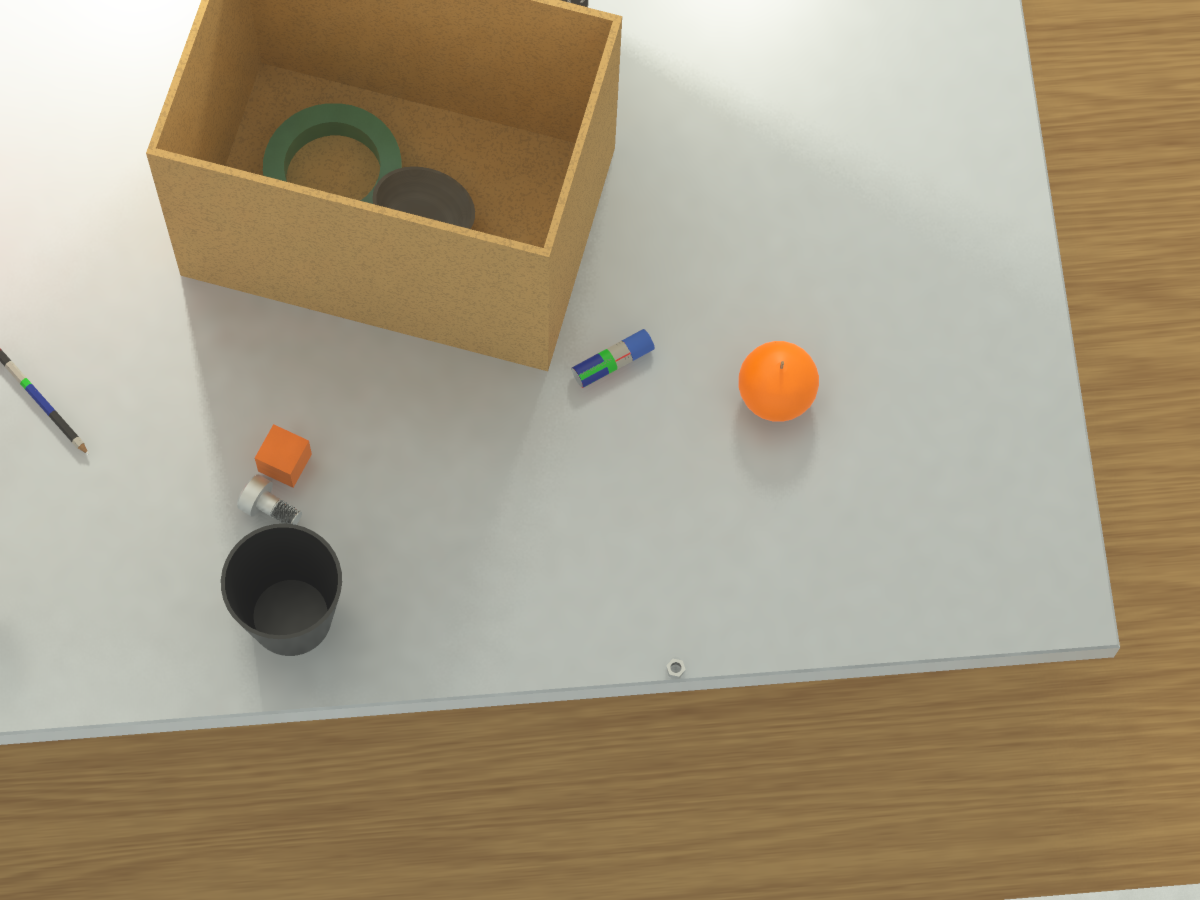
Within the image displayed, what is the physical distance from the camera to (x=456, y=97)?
2358mm

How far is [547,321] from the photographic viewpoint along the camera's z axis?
7.274 ft

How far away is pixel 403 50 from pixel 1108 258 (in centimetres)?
100.1

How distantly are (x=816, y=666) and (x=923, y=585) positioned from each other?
0.345 ft

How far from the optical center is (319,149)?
2370 mm

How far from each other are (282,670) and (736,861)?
2.398 feet

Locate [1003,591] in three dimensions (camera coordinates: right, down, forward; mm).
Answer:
(307, 108, 2257)

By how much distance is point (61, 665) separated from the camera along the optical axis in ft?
7.29

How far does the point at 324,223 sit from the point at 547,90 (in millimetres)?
244

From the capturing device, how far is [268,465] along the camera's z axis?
225.1 centimetres

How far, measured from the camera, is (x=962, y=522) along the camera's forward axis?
89.60 inches

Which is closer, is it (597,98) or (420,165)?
(597,98)

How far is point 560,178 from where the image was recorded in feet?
7.76

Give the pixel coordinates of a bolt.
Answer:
(266, 501)

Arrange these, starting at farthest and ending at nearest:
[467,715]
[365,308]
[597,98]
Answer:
1. [467,715]
2. [365,308]
3. [597,98]

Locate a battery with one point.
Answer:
(613,358)

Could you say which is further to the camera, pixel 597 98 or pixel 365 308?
pixel 365 308

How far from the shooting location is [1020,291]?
7.688ft

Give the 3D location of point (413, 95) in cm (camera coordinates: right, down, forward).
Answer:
(-14.9, -28.4, 237.6)
